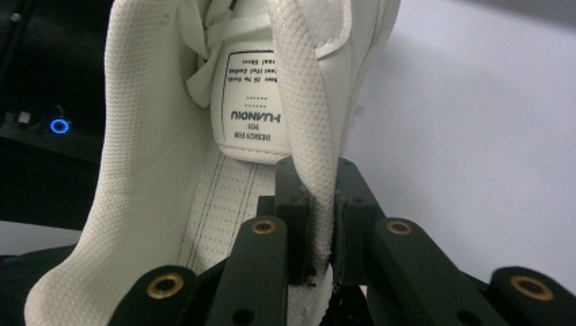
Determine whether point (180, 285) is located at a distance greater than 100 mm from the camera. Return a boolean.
false
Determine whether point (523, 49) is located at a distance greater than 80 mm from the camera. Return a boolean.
true
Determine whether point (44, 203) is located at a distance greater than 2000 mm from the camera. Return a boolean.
false
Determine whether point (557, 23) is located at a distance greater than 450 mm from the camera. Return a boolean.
false
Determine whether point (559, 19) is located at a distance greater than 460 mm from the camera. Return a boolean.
false
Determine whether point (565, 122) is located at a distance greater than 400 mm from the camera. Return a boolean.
false
